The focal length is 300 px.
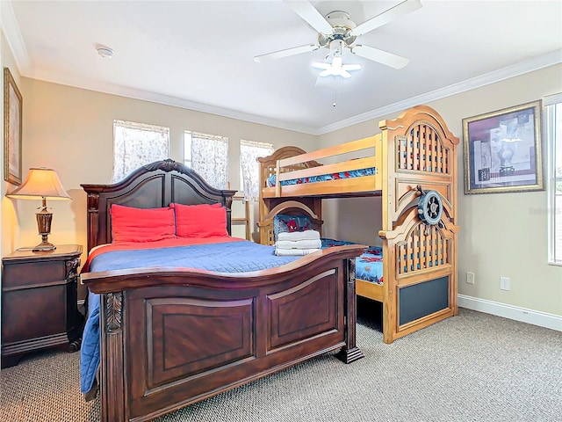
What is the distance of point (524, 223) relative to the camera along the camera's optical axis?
9.77 feet

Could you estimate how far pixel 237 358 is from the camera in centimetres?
171

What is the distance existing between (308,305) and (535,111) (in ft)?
9.47

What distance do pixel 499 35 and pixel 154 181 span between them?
3557 mm

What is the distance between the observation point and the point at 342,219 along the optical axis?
193 inches

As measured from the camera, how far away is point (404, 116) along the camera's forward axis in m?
2.63

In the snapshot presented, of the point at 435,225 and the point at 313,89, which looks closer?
the point at 435,225

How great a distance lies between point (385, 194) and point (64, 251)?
2.72m

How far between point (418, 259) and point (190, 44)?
2.79 metres

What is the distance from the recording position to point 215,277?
61.7 inches

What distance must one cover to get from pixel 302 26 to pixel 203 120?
7.08 ft

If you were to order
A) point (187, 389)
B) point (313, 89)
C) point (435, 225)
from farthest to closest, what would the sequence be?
point (313, 89) → point (435, 225) → point (187, 389)

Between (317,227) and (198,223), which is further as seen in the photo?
(317,227)

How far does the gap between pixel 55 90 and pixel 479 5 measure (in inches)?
152

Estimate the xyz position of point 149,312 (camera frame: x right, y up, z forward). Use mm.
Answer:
(-624, -482, 1429)

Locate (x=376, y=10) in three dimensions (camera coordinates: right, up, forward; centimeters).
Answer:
(67, 141, 213)

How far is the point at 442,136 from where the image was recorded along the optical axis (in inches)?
118

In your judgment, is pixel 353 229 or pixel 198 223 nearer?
pixel 198 223

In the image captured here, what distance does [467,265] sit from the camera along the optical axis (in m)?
3.43

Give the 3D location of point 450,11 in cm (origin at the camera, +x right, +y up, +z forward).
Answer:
(120, 141, 213)

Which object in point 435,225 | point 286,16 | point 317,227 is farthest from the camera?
point 317,227

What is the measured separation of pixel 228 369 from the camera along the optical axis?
167 cm

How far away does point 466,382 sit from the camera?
1.91m
